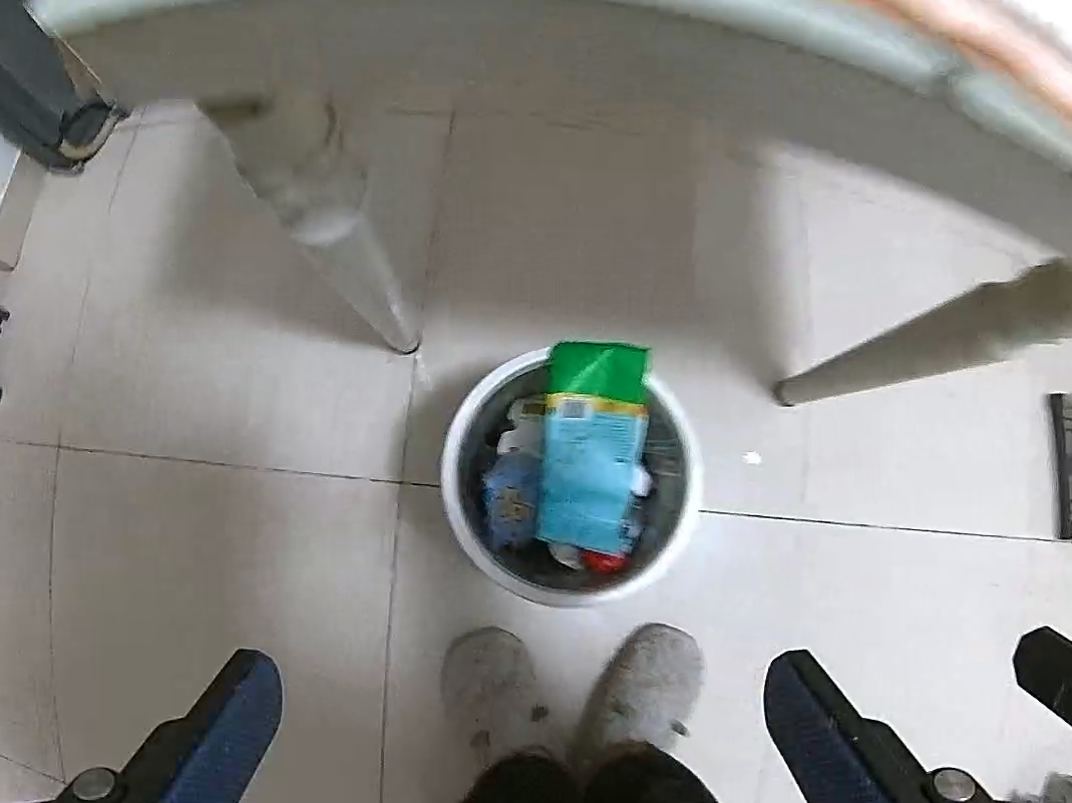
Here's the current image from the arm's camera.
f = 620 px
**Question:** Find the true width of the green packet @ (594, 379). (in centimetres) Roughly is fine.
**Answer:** ~9 centimetres

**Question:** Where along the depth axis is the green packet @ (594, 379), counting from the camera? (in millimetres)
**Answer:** ~565 millimetres

